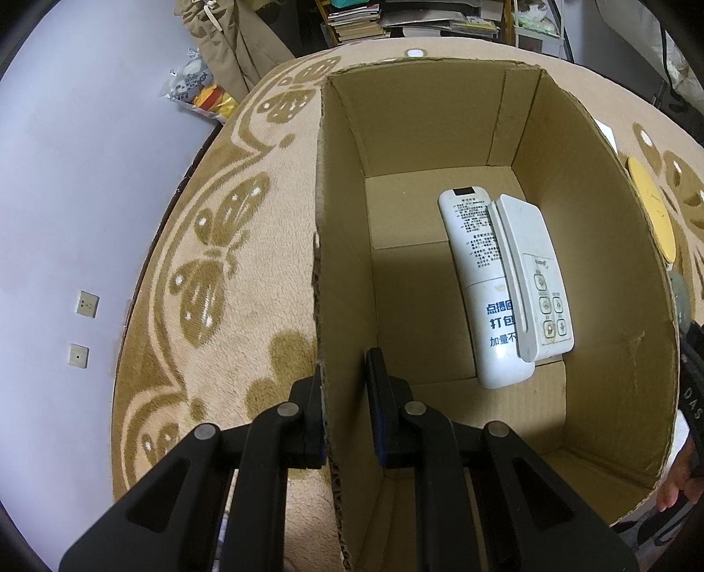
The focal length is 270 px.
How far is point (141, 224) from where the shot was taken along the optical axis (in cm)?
81.7

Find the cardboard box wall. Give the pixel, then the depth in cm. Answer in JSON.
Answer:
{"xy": [325, 273], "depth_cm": 9.0}

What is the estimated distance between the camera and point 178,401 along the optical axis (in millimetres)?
226

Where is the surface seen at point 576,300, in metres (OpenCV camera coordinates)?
(0.144, 0.008, 0.127)

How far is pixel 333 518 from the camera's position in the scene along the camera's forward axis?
0.495 ft

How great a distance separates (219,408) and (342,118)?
24.7 cm

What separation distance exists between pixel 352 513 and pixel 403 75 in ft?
0.717

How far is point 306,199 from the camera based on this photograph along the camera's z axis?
9.55 inches

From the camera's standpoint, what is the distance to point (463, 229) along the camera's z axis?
171 mm

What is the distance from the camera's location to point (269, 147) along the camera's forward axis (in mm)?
292

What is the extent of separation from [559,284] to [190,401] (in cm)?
32.7

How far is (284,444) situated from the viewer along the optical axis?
0.067 metres

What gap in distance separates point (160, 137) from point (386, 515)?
1.247 meters

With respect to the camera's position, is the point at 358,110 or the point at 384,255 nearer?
the point at 358,110

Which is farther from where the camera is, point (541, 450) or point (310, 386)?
point (541, 450)

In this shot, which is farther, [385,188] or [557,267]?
[385,188]

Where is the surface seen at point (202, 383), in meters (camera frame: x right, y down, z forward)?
(-0.140, 0.092, 0.222)

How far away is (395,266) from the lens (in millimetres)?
191
